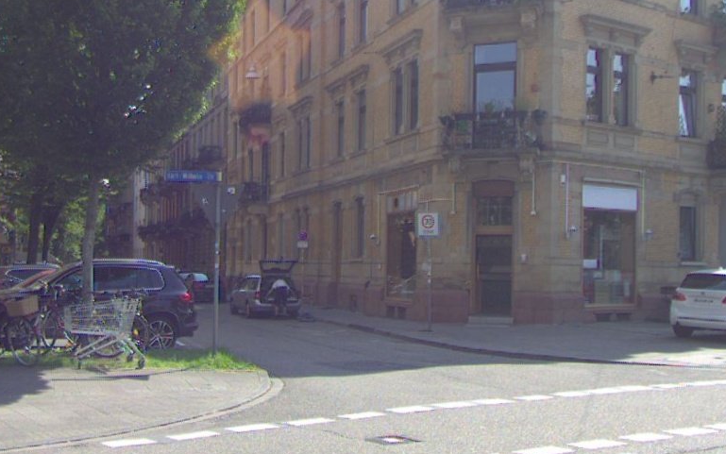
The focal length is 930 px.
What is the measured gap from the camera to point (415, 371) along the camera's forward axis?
13.4 metres

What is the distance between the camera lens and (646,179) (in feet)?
95.3

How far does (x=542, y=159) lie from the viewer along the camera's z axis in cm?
2612

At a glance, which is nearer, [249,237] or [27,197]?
[27,197]

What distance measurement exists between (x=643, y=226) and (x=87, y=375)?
824 inches

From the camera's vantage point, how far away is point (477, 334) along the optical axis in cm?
2098

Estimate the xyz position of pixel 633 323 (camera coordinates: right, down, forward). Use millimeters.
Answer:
(6363, 2247, 23943)

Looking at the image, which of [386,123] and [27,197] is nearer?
[386,123]

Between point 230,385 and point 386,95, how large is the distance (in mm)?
20064

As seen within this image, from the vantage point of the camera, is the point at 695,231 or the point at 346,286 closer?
the point at 695,231

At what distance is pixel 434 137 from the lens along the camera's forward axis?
2668cm

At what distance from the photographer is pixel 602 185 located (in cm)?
2771

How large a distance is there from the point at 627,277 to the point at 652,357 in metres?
11.3

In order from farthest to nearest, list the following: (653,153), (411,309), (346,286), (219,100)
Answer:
1. (219,100)
2. (346,286)
3. (653,153)
4. (411,309)

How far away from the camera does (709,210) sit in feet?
104

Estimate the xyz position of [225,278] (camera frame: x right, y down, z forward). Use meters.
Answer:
(-7.86, 2.83, 52.38)

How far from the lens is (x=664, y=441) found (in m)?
8.33

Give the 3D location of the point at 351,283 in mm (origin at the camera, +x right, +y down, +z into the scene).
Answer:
(-464, 1886, 32570)

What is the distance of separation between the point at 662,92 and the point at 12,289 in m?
21.9

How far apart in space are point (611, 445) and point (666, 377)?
5650mm

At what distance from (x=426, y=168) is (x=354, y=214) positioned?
717cm

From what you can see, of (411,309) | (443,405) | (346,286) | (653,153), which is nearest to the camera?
(443,405)

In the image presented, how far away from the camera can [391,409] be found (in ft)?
31.5
